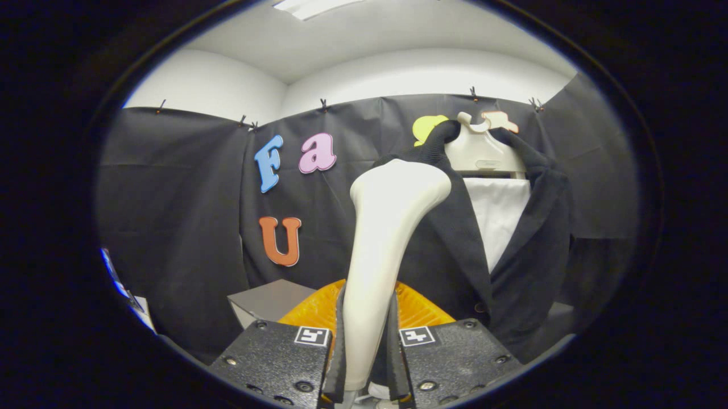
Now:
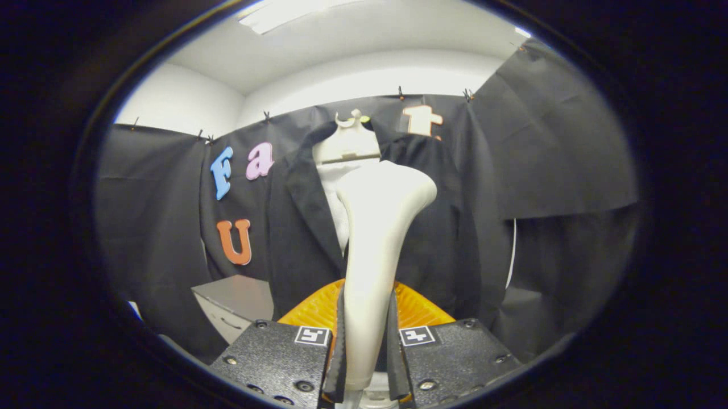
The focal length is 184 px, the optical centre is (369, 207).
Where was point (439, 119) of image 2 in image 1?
[515, 128]
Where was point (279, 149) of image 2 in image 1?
[341, 141]
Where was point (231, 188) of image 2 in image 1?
[279, 181]
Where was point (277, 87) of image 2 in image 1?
[328, 76]
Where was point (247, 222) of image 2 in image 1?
[297, 221]
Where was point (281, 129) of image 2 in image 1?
[342, 119]
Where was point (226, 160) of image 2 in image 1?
[274, 150]
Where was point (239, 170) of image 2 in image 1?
[290, 161]
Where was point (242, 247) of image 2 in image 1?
[289, 247]
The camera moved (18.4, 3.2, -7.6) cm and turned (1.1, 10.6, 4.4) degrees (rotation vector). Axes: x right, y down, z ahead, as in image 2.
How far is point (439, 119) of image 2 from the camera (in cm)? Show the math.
Match in image 1: (515, 128)
Lens distortion: too large to triangulate
Depth by eye ≈ 75.2 cm
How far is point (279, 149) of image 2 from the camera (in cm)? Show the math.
Match in image 1: (341, 141)
Lens distortion: too large to triangulate
Depth by eye ≈ 83.8 cm
